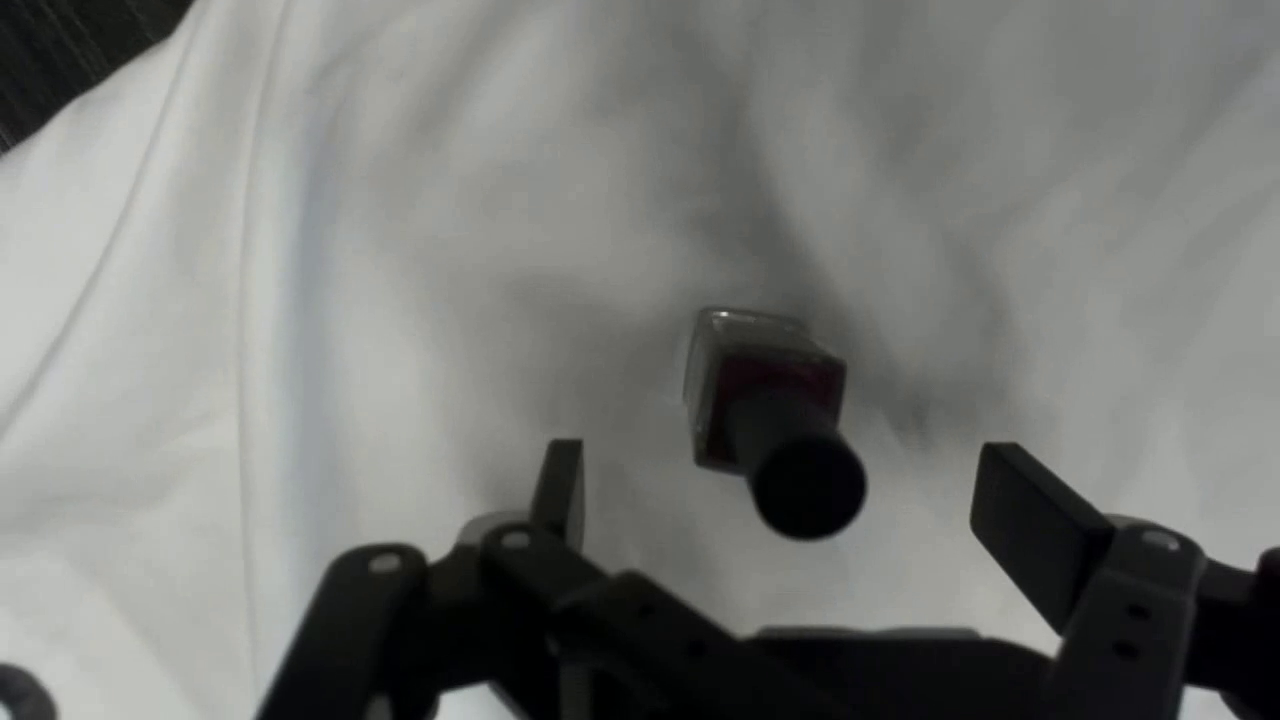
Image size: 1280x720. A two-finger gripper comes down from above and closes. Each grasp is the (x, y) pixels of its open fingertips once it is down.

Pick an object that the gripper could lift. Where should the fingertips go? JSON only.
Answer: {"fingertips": [[670, 469], [875, 369]]}

